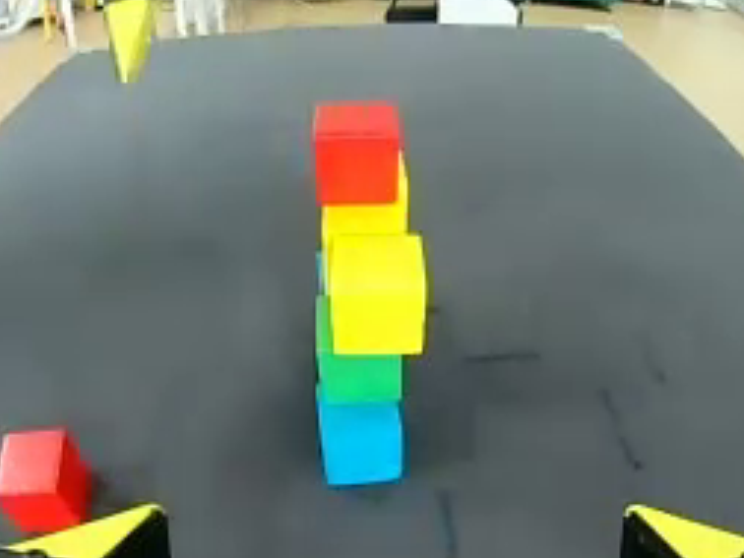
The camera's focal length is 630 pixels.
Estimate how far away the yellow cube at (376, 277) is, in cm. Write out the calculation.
Real span ~ 3.9 cm
Endpoints: (376, 237), (376, 352)
Span in pixels = 352 - 237 = 115 px
Distance from the camera = focal length * real span / span in pixels = 630 * 3.9 / 115 = 21.4 cm
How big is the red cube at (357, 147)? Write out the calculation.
Real span ~ 3.7 cm
Endpoints: (357, 104), (357, 202)
Span in pixels = 202 - 104 = 98 px
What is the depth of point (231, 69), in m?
0.578
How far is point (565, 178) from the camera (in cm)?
42.7
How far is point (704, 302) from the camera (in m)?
0.330
